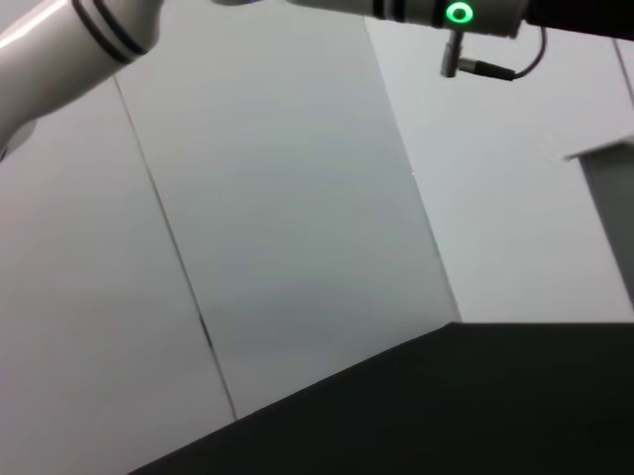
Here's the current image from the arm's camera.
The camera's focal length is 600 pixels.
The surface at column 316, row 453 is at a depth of 60.8 centimeters.
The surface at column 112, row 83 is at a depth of 78.6 centimeters.
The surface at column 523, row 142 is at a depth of 78.5 centimeters.
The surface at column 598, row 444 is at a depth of 44.9 centimeters.
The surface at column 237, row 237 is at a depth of 84.6 centimeters.
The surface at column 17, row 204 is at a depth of 72.0 centimeters.
